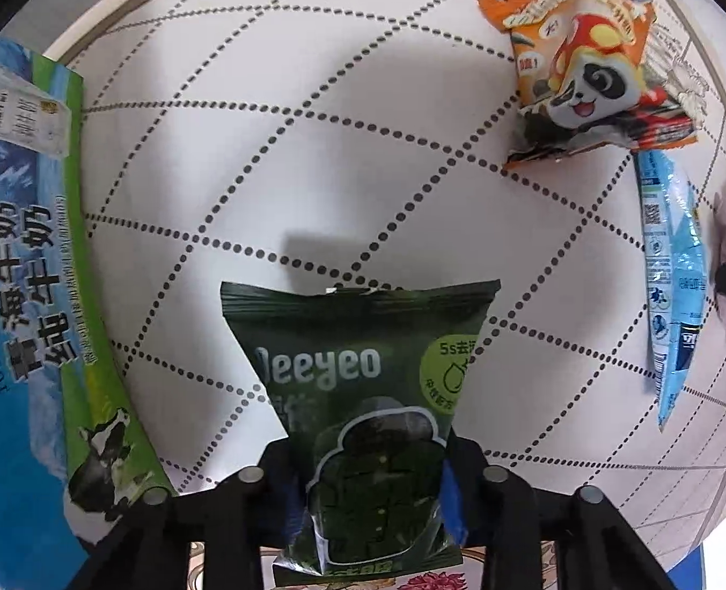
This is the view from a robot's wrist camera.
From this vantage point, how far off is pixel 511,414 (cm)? Somewhere near 11.7 cm.
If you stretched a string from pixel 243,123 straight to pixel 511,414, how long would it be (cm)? About 14.8 cm, straight-line.
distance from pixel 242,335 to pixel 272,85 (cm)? It's about 8.5 cm.
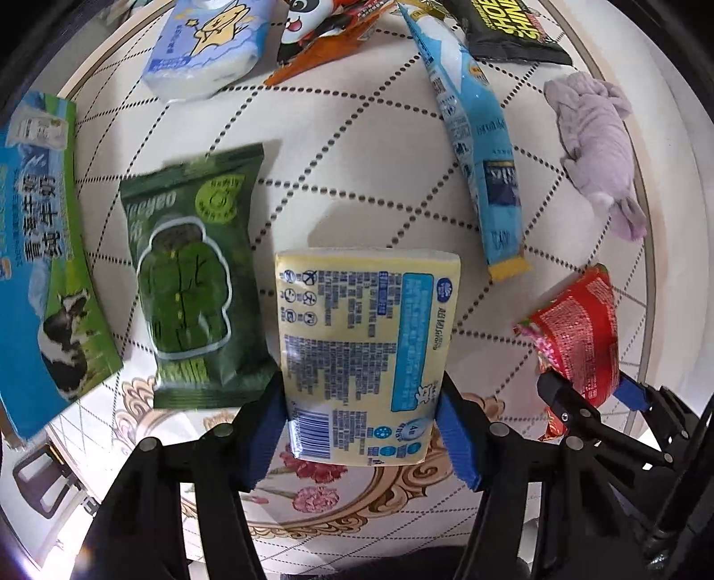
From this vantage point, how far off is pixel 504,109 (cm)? Somewhere near 9.0 cm.
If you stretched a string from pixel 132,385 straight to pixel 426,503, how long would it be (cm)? About 19.8 cm, straight-line.
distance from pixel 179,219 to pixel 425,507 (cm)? It's about 21.9 cm.
